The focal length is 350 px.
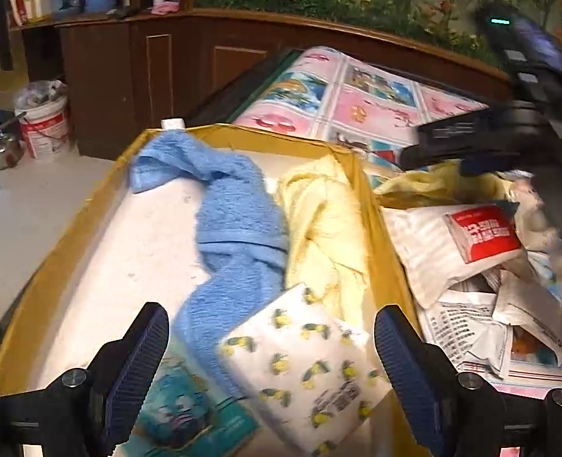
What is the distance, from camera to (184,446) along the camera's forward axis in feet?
0.430

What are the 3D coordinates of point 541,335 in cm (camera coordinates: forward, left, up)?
(18.4, -18.0, -7.4)

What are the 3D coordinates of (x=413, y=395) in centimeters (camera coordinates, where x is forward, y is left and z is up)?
(7.8, -3.4, -4.3)

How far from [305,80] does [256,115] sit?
0.151m

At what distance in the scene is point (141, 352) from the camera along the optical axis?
0.284 feet

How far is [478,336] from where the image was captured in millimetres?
184

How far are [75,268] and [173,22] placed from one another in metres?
1.391

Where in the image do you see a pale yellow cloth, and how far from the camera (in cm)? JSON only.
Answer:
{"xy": [326, 222], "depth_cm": 21.8}

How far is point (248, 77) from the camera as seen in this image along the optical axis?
514 mm

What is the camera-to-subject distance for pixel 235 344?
0.487ft

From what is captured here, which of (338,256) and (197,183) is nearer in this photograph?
(338,256)

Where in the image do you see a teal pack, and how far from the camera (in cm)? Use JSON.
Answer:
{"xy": [184, 421], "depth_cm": 13.8}

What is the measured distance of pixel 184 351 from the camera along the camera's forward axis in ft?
0.550

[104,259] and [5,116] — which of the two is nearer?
[104,259]

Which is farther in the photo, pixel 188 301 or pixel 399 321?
pixel 188 301

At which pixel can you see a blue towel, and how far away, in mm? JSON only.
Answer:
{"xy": [230, 222], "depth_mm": 194}

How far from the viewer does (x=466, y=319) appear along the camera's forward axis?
0.638ft

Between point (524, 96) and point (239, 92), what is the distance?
0.380 metres

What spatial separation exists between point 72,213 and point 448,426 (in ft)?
5.144

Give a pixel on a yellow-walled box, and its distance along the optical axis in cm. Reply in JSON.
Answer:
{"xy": [71, 228], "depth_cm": 17.9}

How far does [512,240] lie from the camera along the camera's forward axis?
21.4 centimetres

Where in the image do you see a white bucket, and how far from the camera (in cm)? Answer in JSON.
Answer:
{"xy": [45, 126], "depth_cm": 142.4}
